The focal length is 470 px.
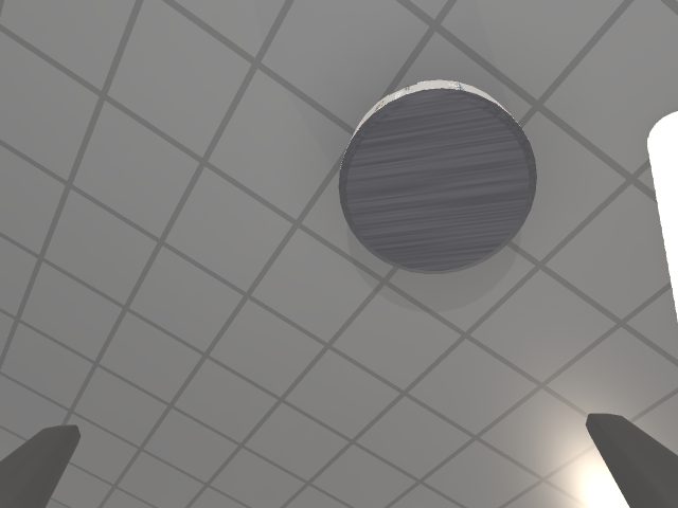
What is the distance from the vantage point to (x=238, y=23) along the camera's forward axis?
21.6 centimetres

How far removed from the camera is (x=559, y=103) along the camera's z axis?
213 millimetres

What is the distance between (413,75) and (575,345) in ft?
0.577

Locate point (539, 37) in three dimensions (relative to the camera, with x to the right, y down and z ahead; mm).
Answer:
(86, -93, 202)

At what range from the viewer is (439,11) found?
0.203 meters

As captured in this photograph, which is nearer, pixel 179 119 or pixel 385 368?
pixel 179 119

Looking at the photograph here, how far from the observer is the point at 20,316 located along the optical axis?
31.7 centimetres

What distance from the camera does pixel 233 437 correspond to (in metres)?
0.342

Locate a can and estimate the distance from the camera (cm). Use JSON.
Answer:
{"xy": [436, 178], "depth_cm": 20.0}

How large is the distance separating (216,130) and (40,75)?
0.093 metres

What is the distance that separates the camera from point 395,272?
263 mm

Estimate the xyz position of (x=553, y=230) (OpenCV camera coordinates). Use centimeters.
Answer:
(10.9, -1.2, 24.0)

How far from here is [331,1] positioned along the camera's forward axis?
20.7 cm

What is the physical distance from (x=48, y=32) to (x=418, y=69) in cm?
18.0

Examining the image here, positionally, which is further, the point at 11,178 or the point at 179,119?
the point at 11,178

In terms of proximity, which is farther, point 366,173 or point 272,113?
point 272,113

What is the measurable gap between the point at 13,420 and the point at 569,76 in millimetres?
442

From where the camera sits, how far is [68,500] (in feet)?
1.332
